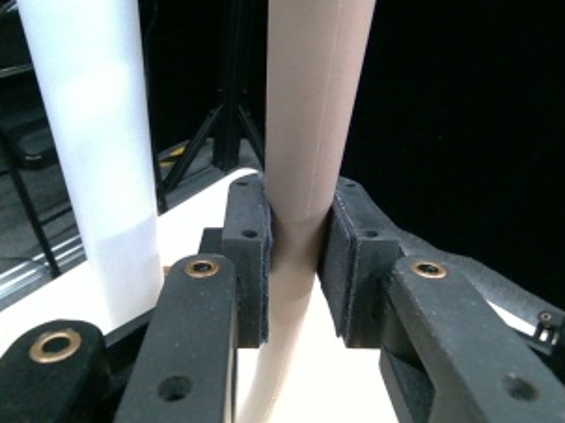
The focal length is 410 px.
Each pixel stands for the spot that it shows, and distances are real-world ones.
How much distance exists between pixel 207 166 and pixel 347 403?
4.690 feet

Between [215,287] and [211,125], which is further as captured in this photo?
[211,125]

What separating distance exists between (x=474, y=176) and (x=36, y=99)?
124.8 cm

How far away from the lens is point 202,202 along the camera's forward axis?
568mm

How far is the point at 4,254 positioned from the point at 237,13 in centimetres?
104.3

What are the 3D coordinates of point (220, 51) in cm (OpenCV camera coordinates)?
(-21.6, -56.1, 140.1)

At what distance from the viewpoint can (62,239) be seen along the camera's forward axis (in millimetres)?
1285

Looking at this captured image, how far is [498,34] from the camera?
3.219ft

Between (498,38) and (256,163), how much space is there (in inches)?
40.93

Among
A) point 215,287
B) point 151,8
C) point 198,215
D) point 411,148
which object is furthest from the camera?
point 411,148

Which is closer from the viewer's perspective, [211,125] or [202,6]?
[202,6]

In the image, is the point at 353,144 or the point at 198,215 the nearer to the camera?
the point at 198,215

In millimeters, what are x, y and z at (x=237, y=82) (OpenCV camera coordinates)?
(-162, -462, 1445)

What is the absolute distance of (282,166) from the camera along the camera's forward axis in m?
0.09

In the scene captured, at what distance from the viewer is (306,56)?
70 mm

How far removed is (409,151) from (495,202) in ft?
0.93

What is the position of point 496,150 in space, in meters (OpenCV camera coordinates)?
(0.578, -0.166, 1.113)

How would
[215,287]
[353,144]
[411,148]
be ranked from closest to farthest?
[215,287], [411,148], [353,144]

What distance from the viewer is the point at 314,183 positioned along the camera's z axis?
8.9 cm

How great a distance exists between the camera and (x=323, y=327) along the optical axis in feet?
1.46

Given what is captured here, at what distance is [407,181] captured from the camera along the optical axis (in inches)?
52.90

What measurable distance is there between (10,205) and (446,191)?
1.45m

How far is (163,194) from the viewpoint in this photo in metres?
1.40
